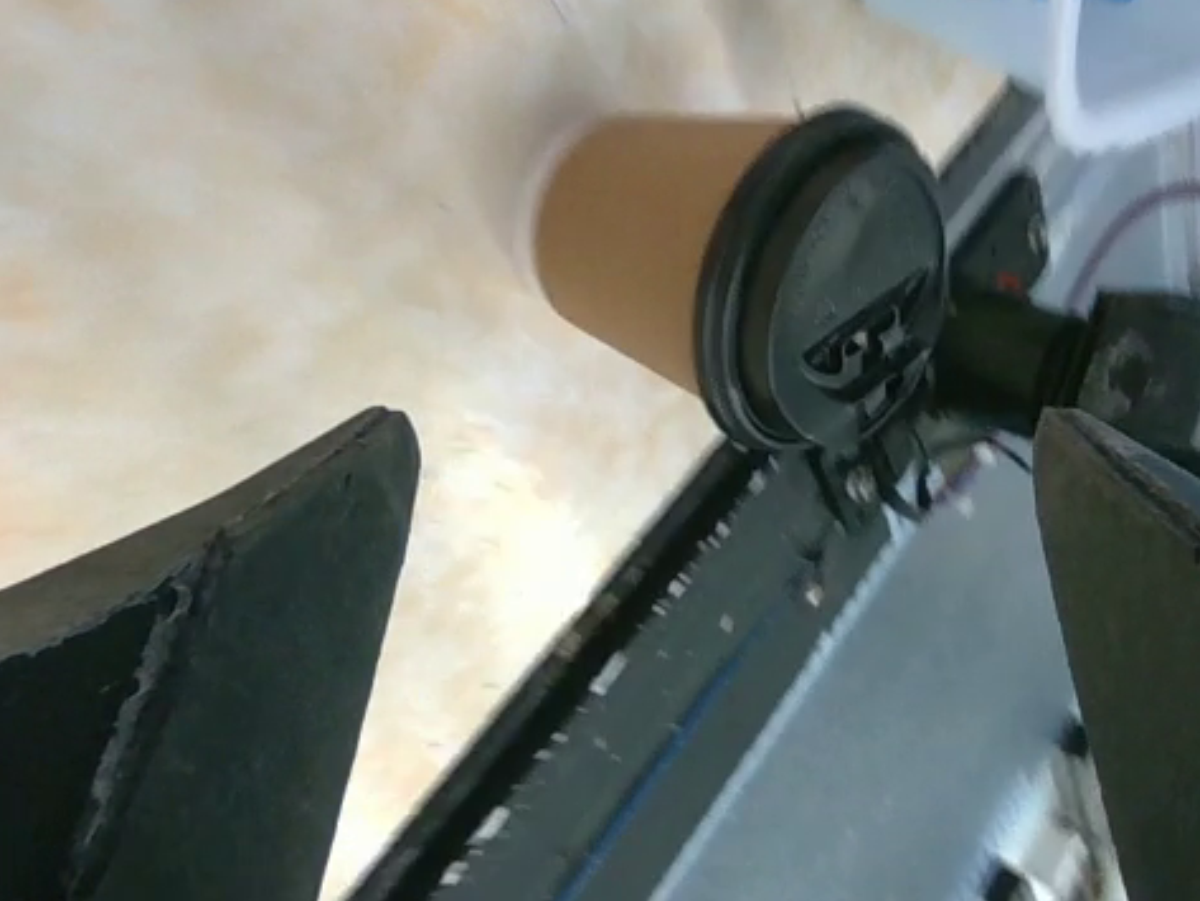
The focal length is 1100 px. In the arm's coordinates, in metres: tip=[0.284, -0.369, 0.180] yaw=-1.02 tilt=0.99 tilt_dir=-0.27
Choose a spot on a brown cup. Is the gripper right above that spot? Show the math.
Brown cup: at (645, 176)
Spot straight below the gripper: (206, 261)
Offset right in the image ≈ 0.092 m
Offset up in the image ≈ 0.015 m
Image right, in the arm's axes = (cos(yaw), sin(yaw)) = (cos(-1.02), sin(-1.02)) = (0.523, -0.852)
Image up, in the arm's axes = (-sin(yaw), cos(yaw)) = (0.852, 0.523)
Move = offset right × image right + offset up × image up = 0.092 × (0.523, -0.852) + 0.015 × (0.852, 0.523) = (0.061, -0.071) m
New position = tip + move = (0.284, -0.369) + (0.061, -0.071) = (0.345, -0.440) m
Length of the move = √(0.061² + (-0.071)²) = 0.094 m
Lined up (within 0.02 m)? 0.094 ≥ 0.02, so no
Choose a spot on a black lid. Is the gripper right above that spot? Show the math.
Black lid: at (825, 265)
Spot straight below the gripper: (206, 261)
Offset right in the image ≈ 0.101 m
Offset up in the image ≈ -0.002 m
Image right, in the arm's axes = (cos(yaw), sin(yaw)) = (cos(-1.02), sin(-1.02)) = (0.523, -0.852)
Image up, in the arm's axes = (-sin(yaw), cos(yaw)) = (0.852, 0.523)
Move = offset right × image right + offset up × image up = 0.101 × (0.523, -0.852) + (-0.002) × (0.852, 0.523) = (0.051, -0.087) m
New position = tip + move = (0.284, -0.369) + (0.051, -0.087) = (0.335, -0.456) m
Length of the move = √(0.051² + (-0.087)²) = 0.101 m
Lined up (within 0.02 m)? 0.101 ≥ 0.02, so no
